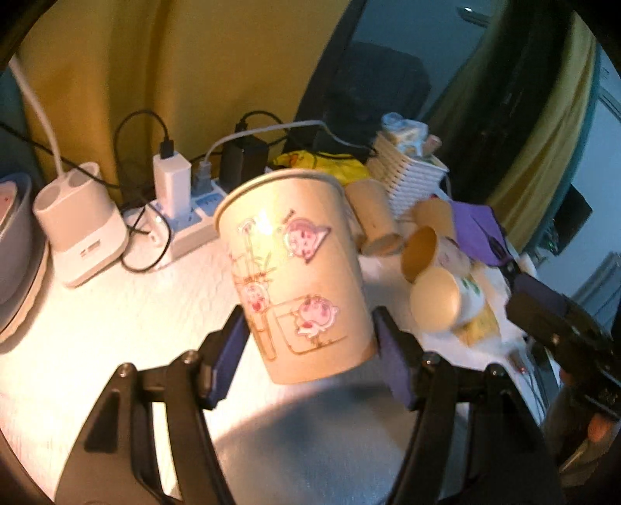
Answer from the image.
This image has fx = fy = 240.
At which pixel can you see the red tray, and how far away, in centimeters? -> I can't see the red tray here.
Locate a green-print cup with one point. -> (446, 299)
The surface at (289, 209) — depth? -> It's about 9.7 cm away.
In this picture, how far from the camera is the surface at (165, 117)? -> Somewhere near 17.9 cm.
